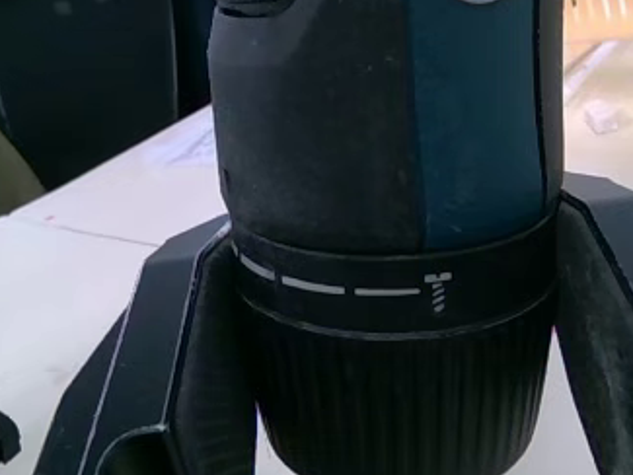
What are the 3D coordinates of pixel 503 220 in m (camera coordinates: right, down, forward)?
(0.018, -0.002, 0.075)

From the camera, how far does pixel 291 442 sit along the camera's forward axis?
3.60 inches

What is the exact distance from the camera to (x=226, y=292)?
0.085 m

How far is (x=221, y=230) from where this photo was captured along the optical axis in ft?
0.291

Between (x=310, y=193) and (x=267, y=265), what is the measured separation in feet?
0.033

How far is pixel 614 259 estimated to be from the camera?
0.070 metres

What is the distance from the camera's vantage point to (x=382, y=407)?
3.23 inches

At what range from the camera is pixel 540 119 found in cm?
7.5

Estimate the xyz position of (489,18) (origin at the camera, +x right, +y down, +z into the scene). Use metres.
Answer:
(0.016, -0.020, 0.068)

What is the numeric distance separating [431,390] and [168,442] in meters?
0.030

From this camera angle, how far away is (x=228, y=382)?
80mm

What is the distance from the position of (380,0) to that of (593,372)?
42mm

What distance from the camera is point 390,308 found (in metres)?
0.076

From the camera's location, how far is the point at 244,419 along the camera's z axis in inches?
3.41

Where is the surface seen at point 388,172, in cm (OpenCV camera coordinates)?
(0.7, -0.6, 7.1)

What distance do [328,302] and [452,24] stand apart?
0.096 feet
